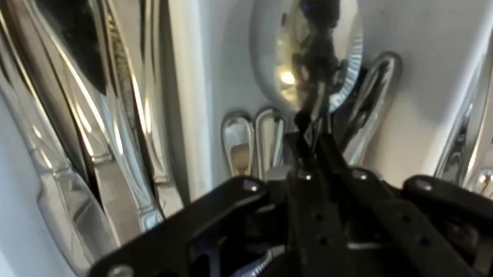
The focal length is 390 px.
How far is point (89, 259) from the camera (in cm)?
21.1
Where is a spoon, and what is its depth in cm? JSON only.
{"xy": [306, 19], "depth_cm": 14.6}
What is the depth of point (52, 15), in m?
0.132
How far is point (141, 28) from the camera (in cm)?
13.9
